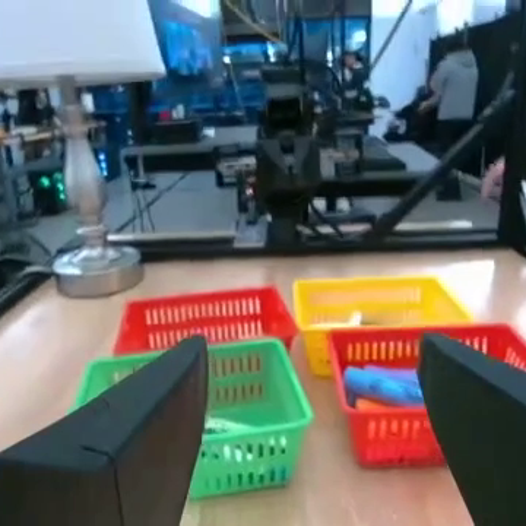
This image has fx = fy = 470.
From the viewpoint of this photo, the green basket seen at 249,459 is 285 mm away.
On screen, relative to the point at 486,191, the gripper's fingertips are lower.
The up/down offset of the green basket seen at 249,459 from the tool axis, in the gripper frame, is 151 mm down.
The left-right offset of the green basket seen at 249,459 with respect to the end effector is 20 mm to the left.
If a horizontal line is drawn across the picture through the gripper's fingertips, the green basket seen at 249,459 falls below it.
